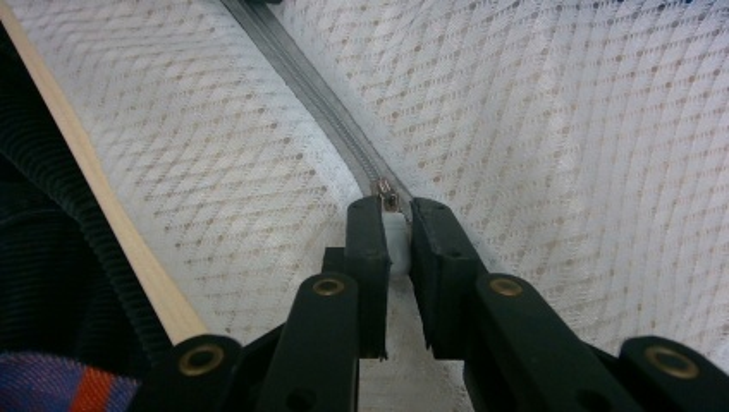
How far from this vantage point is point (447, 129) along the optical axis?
0.127m

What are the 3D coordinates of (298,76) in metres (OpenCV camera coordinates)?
(-0.023, -0.046, 0.133)

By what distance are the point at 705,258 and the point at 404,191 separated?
99mm

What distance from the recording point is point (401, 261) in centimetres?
9.2

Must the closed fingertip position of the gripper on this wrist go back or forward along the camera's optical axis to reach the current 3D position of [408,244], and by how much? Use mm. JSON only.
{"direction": "back", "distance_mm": 20}

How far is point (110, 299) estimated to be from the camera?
164 mm

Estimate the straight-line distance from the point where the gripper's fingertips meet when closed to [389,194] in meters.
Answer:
0.016

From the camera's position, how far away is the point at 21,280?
15.3cm

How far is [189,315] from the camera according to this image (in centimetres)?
12.2

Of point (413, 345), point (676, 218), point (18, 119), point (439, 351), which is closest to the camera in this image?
point (439, 351)

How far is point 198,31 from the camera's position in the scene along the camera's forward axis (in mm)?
139

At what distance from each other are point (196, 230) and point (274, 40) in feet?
0.242

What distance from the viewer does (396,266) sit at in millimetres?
92

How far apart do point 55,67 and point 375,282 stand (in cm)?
15.1

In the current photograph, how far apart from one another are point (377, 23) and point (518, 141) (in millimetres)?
64

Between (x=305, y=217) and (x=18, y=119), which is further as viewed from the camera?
(x=18, y=119)

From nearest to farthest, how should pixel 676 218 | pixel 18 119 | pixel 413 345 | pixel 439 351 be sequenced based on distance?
pixel 439 351
pixel 413 345
pixel 676 218
pixel 18 119

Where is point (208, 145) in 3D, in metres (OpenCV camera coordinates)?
(-0.054, -0.021, 0.129)

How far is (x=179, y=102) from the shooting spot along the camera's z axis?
0.132 metres

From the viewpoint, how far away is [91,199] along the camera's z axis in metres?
0.136

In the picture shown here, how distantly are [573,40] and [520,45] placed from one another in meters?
0.019

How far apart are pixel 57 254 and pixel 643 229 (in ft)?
0.743

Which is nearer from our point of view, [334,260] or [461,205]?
[334,260]

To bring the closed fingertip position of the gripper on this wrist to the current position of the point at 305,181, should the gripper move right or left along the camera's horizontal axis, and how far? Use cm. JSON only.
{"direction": "left", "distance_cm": 2.5}

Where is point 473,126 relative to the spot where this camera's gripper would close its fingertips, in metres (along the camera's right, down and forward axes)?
(0.028, -0.033, 0.013)

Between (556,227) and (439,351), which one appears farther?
(556,227)

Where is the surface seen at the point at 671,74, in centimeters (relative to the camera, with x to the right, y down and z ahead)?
(10.2, -4.4, 12.4)
